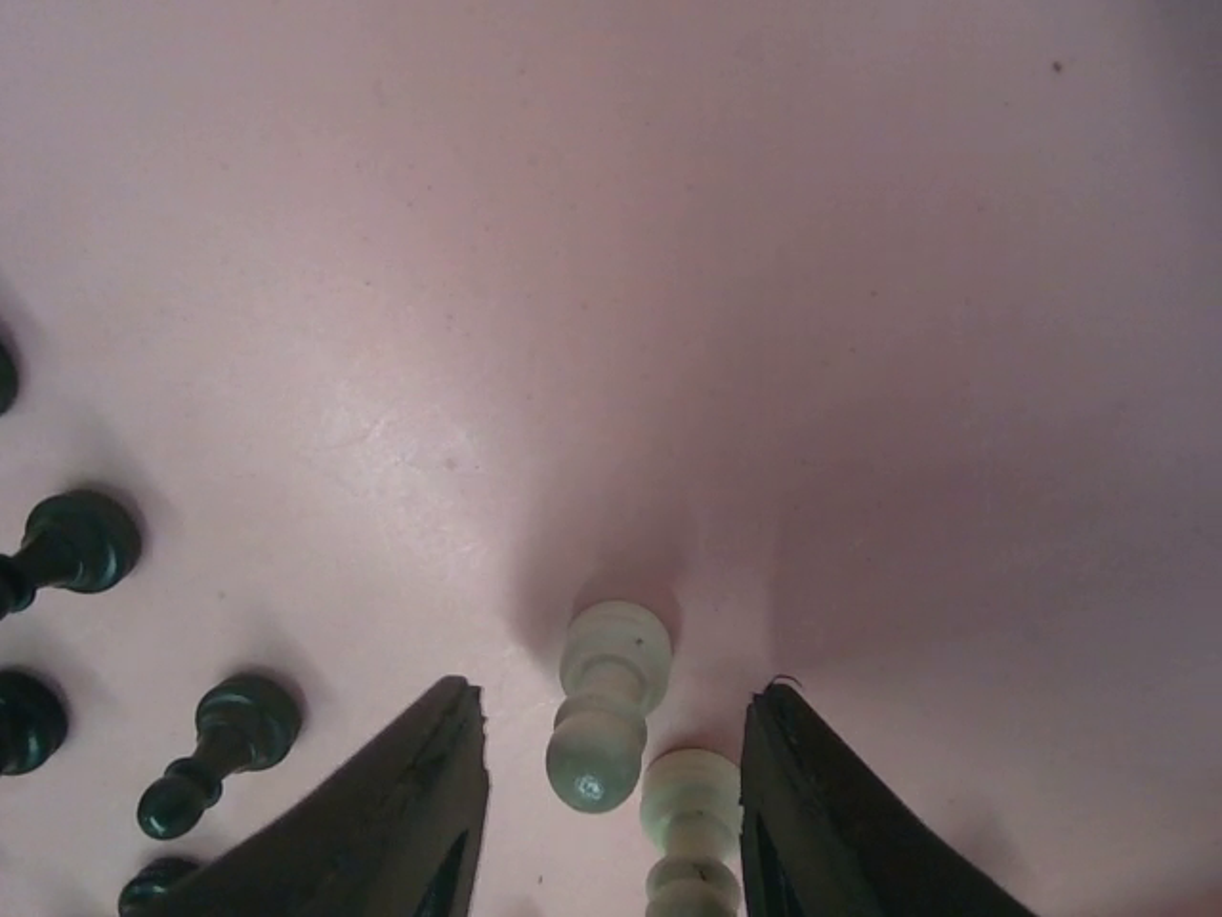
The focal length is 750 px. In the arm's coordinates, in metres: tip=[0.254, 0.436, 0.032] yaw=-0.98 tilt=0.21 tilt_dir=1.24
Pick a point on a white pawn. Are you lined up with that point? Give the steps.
White pawn: at (617, 644)
Where the gripper would land: (620, 722)
Offset right in the picture ≈ -0.001 m
Offset up in the picture ≈ 0.008 m
Picture right, in the arm's axes = (cos(yaw), sin(yaw)) = (cos(-0.98), sin(-0.98)) = (0.557, -0.830)
Picture up, in the arm's axes = (-sin(yaw), cos(yaw)) = (0.830, 0.557)
Move = offset right · picture right + offset up · picture up = -0.001 · (0.557, -0.830) + 0.008 · (0.830, 0.557) = (0.006, 0.005) m
New position = tip + move = (0.254, 0.436) + (0.006, 0.005) = (0.260, 0.441) m
Length of the move = √(0.006² + 0.005²) = 0.008 m
Lined up (within 0.02 m)? 0.008 < 0.02, so yes
